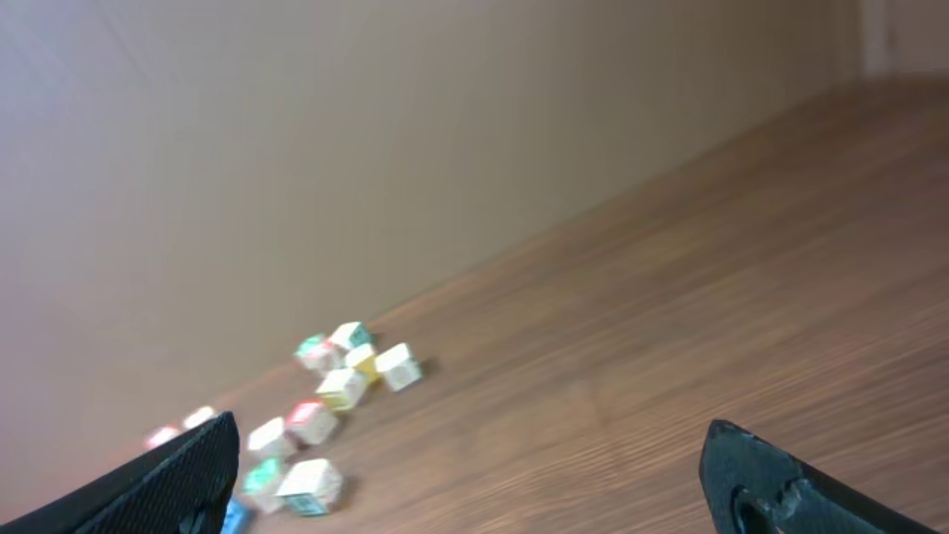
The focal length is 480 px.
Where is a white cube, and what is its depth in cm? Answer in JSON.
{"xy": [312, 487], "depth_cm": 36.0}
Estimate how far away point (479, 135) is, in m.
0.578
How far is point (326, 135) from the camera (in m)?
0.563
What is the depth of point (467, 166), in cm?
59.1
